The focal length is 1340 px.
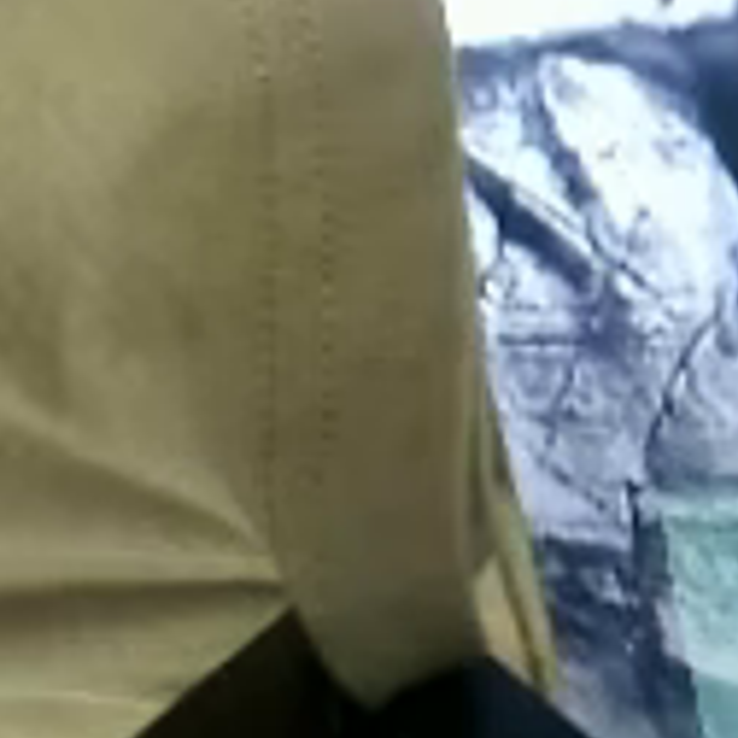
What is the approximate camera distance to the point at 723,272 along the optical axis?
180 mm

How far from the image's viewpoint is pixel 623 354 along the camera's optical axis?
0.189 m

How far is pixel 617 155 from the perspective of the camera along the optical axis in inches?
6.78

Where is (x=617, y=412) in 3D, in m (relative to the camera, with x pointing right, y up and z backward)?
(0.036, -0.006, -0.195)

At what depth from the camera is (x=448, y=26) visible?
16.4cm

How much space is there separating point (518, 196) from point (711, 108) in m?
0.026

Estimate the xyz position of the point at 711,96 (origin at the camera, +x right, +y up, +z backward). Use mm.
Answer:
(42, 33, -167)

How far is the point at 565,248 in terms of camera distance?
18.0 centimetres

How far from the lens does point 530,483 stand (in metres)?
0.203

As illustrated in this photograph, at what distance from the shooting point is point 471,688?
127 mm

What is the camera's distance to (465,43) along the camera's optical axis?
16.6 cm

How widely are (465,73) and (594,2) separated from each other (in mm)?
17

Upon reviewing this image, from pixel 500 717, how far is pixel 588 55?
8.4cm

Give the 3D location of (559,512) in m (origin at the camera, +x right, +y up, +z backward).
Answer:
(0.029, -0.022, -0.206)

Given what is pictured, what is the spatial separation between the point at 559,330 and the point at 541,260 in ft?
0.038

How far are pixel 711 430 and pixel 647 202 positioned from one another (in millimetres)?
39

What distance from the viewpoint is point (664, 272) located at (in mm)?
181

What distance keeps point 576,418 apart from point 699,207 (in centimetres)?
3.7
